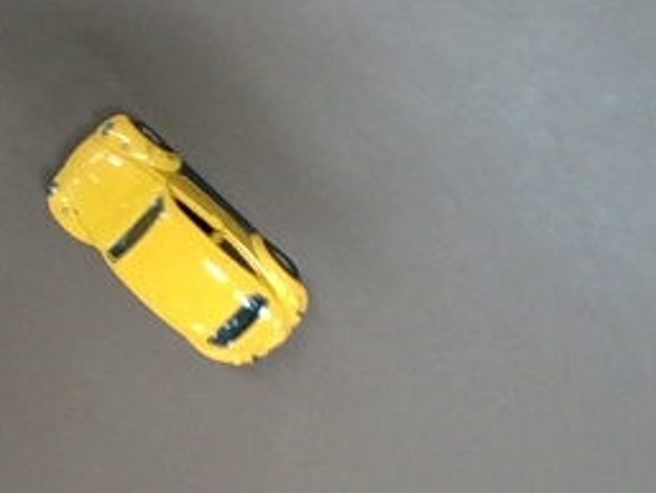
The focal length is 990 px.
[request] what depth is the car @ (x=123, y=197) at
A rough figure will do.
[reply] 14 inches
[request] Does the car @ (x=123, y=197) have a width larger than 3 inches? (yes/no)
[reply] no
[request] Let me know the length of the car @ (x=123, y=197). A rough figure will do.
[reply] 4 inches
